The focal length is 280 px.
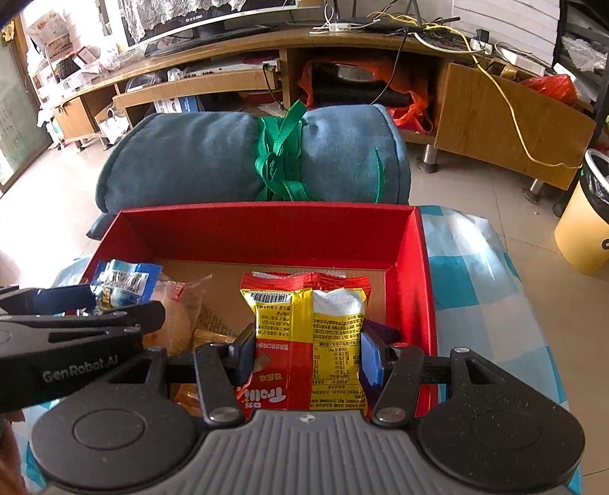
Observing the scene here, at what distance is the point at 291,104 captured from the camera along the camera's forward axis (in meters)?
0.689

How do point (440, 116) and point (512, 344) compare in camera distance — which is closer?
point (512, 344)

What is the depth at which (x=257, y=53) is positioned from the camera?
613mm

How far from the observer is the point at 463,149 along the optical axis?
1.966 feet

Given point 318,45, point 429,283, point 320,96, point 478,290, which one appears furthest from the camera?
point 320,96

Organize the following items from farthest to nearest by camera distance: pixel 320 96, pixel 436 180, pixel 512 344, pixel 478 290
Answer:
1. pixel 436 180
2. pixel 320 96
3. pixel 478 290
4. pixel 512 344

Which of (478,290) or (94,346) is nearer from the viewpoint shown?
(94,346)

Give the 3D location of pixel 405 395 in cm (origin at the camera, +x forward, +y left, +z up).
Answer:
(6.4, -2.5, -3.3)

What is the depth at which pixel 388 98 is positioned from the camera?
2.075ft

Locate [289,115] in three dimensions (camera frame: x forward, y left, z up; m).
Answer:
(0.271, 0.019, 0.158)

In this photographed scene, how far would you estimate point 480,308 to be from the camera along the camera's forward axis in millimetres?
215

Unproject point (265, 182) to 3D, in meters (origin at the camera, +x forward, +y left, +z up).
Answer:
(0.261, 0.040, 0.079)

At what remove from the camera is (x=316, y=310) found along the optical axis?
0.136 meters

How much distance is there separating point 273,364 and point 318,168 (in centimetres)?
21.9

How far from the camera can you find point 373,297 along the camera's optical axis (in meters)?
0.235

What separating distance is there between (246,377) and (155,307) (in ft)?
0.282

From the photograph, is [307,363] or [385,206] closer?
[307,363]

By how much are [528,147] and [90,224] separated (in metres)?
1.365

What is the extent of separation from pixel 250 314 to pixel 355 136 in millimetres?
218

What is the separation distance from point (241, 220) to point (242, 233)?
0.049 ft

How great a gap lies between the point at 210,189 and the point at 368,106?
0.234 metres

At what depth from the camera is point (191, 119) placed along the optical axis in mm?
321

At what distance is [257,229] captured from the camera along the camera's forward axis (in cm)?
23.6
